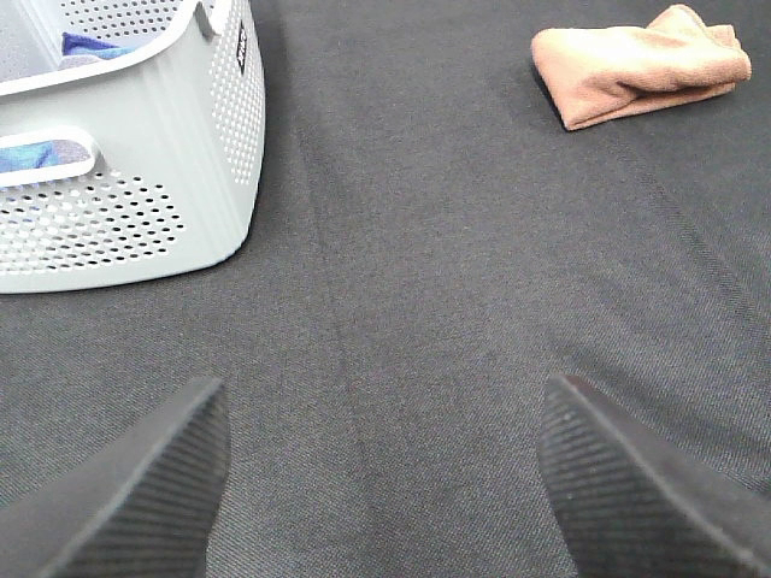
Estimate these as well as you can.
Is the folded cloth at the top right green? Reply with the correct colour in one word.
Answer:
Orange
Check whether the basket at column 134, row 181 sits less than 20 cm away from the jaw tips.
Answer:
No
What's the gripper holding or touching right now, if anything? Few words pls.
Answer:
Nothing, the jaws are empty
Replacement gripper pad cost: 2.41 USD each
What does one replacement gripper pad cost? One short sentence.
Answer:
One replacement gripper pad costs 2.41 USD.
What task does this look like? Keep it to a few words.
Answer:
Probably putting cloths in a basket
